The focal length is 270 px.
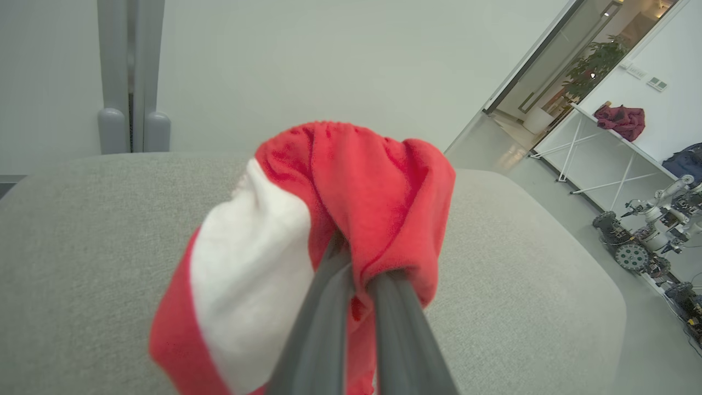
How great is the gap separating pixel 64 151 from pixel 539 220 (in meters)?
0.981

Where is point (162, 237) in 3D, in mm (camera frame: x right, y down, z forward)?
(-157, 17, 218)

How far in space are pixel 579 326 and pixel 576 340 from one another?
0.134 feet

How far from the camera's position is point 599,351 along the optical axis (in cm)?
37.6

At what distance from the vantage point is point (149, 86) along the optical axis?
46.4 centimetres

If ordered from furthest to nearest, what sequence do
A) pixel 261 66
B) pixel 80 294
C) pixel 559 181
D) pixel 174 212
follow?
pixel 559 181
pixel 261 66
pixel 174 212
pixel 80 294

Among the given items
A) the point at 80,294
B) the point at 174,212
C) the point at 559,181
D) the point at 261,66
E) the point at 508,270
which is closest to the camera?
the point at 80,294

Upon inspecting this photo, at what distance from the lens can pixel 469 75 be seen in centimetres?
79.0

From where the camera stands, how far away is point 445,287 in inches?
11.93

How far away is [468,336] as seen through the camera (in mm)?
269

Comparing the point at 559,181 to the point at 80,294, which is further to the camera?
the point at 559,181

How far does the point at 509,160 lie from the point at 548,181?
0.531 m

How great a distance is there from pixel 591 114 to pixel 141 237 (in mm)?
4067

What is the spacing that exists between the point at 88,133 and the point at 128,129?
6.5 centimetres

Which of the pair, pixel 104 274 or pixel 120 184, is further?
pixel 120 184

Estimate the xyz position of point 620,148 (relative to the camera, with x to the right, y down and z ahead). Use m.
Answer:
(2.756, -0.703, 2.630)

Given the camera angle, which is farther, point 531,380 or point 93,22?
point 93,22

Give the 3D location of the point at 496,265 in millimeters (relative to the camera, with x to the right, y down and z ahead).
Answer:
(208, 70, 383)

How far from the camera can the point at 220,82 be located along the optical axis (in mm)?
514

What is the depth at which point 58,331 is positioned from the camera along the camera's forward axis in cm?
16.1

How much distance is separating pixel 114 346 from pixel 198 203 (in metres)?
0.134

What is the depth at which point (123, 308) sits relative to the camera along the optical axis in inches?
6.97

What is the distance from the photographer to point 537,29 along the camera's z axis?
758 mm
